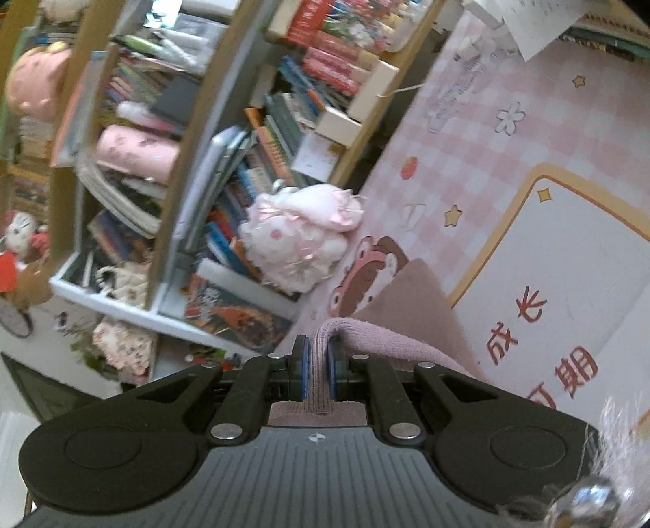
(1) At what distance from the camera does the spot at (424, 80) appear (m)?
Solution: 0.409 m
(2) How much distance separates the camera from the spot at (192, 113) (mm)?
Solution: 429 mm
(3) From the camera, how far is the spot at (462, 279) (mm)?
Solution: 256 mm
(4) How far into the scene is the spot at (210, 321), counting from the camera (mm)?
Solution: 668 mm
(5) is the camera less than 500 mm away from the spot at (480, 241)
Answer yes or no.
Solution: yes
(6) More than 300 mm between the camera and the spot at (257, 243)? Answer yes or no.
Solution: yes
